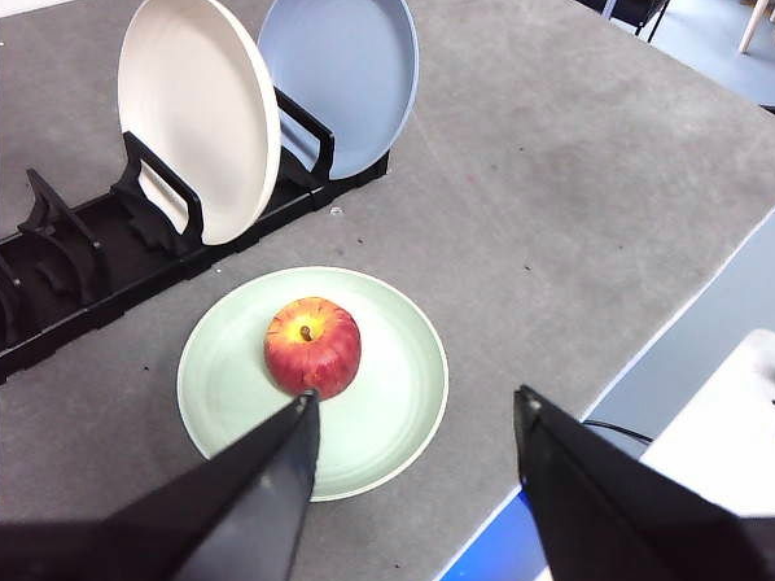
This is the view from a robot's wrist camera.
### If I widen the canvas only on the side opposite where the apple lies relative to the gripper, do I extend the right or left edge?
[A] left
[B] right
[B]

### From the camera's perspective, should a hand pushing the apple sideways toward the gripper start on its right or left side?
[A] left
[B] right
[A]

